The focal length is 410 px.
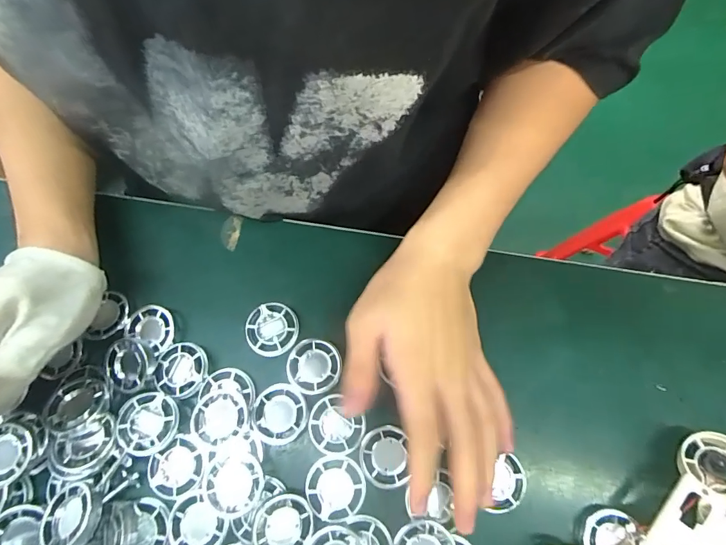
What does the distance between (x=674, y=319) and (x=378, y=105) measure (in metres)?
0.276

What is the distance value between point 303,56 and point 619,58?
239mm

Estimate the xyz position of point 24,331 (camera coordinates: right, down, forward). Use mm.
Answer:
(-197, 34, 239)

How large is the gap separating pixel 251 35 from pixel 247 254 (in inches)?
7.20

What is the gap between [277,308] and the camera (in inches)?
12.21

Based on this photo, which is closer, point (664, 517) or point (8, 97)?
point (664, 517)

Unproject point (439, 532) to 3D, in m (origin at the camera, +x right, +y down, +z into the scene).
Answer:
(0.048, 0.164, 0.258)

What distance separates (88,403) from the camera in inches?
10.89

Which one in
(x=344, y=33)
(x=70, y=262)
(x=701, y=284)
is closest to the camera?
(x=344, y=33)

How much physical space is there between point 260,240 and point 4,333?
171 mm

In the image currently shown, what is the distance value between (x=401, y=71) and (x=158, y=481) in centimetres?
29.2

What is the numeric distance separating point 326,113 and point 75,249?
0.203 m

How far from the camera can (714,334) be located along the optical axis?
0.308 metres

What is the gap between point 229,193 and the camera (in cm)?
30.2

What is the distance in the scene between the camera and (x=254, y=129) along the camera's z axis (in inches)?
9.64

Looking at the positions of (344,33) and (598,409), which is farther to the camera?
(598,409)

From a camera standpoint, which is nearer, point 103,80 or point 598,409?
point 103,80

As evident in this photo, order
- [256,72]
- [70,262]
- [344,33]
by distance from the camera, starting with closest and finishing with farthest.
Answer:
[344,33], [256,72], [70,262]

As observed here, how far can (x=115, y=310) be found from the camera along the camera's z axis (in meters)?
0.312

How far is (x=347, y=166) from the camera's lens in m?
0.286

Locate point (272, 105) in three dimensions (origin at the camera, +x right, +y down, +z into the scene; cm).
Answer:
(-5.0, -9.2, 22.7)

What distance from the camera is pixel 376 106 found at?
22.0cm

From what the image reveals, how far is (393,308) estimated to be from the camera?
0.870 feet
